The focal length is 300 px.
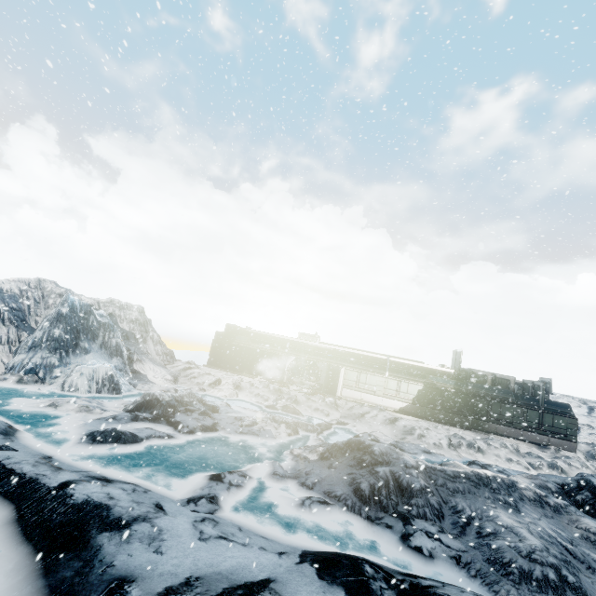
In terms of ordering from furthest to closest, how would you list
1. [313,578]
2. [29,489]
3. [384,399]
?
[384,399], [29,489], [313,578]

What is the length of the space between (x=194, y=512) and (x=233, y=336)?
25.1m

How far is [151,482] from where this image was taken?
30.7ft

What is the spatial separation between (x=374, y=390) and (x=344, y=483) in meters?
17.0

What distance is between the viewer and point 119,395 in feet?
57.4

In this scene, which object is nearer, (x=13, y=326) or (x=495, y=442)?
(x=13, y=326)

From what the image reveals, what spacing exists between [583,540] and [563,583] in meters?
4.03

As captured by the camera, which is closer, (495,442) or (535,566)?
(535,566)

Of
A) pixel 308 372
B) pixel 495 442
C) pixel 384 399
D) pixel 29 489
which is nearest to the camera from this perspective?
pixel 29 489

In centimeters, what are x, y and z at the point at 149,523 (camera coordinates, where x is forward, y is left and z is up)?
(675, 336, -512)

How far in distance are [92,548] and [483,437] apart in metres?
26.3

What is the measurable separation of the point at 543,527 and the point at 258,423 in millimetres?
12475

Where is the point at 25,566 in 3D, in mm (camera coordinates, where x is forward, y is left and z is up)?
(5457, 4988, -4920)

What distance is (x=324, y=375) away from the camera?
28.1 metres

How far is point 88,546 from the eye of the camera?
19.4 ft

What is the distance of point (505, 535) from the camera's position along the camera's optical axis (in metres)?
8.91

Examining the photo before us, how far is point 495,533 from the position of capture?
9.03 m

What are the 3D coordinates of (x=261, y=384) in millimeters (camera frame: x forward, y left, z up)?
(25766, 3180, -7448)

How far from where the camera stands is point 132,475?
9562 mm

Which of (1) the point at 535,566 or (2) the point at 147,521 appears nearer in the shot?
(2) the point at 147,521

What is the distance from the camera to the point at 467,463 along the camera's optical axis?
17344 mm

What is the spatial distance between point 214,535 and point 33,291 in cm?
2483

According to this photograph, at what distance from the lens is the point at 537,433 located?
23.4m
